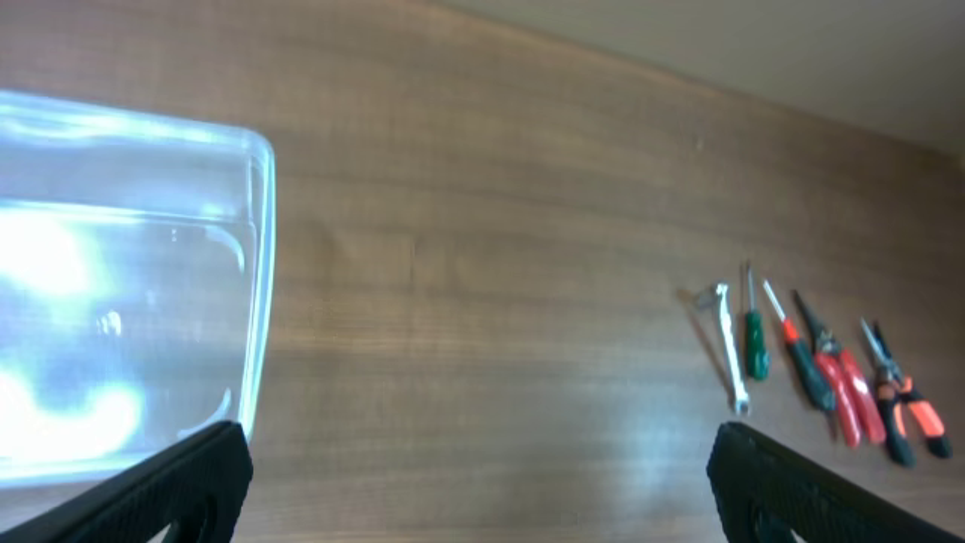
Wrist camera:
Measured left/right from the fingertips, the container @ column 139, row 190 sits 25 centimeters left.
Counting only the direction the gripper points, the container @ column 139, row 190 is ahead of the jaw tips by 27 centimeters.
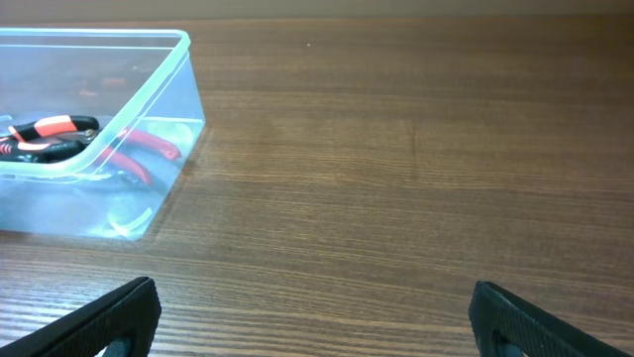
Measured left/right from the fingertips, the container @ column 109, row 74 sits 23 centimeters left.
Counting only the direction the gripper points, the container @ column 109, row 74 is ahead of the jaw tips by 29 centimeters.
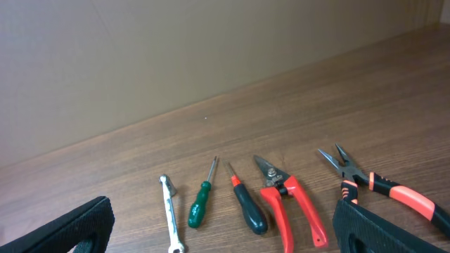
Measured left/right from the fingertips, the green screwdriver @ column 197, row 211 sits 3 centimeters left.
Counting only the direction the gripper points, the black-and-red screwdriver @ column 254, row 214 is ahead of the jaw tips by 13 centimeters.
